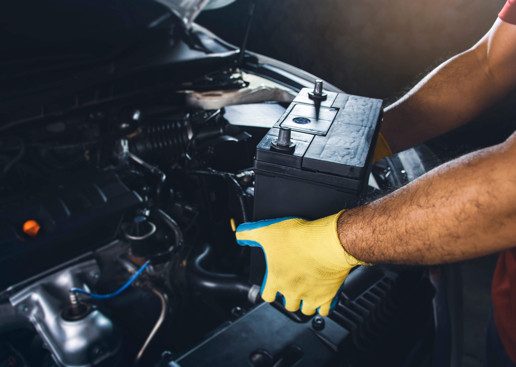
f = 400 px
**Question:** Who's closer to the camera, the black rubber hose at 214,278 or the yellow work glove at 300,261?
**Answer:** yellow work glove

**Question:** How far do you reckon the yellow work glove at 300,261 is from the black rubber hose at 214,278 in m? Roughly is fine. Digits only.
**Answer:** 0.21

